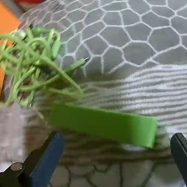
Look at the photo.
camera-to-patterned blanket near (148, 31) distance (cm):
19
